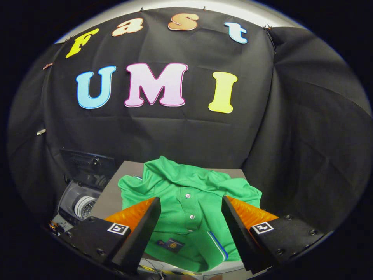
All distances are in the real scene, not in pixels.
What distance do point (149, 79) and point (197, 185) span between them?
2.255ft

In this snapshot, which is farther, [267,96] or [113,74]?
[267,96]

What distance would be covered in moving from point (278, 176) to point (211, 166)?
503mm

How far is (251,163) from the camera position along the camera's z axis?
0.84 m

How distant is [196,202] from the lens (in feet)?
0.66

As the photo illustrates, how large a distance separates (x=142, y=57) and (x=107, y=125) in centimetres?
53.6

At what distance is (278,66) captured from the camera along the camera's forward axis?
0.51m

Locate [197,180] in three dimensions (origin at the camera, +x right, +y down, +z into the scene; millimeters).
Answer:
(21, 93, 247)

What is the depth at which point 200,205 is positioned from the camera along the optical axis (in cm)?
19.3

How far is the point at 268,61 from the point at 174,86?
0.68 m

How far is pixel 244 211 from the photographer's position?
0.309 ft

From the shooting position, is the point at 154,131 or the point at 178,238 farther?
the point at 154,131

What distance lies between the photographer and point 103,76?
57.5cm

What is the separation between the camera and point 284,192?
1.745 feet

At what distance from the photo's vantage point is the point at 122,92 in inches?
25.48

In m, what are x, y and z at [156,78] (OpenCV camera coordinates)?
(-0.177, -0.405, 0.642)

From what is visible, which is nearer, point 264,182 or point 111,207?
point 111,207
